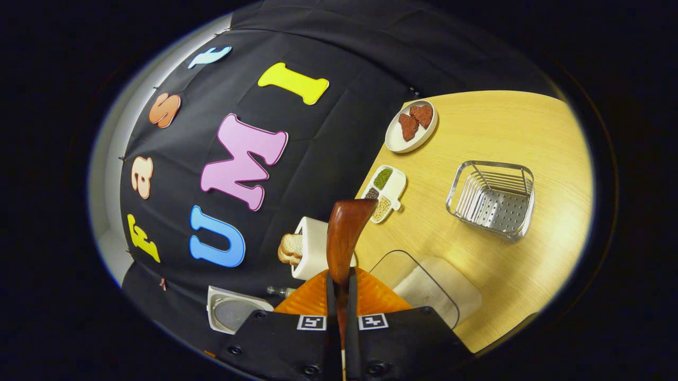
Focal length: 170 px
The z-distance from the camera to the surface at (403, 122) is 44.0 cm.
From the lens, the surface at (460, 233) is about 21.2 cm away.
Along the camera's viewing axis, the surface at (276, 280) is 73.2 cm out.
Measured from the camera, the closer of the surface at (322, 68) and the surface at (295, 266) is the surface at (295, 266).
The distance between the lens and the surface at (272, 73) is 49.1 cm.
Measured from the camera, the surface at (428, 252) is 25.6 cm away.
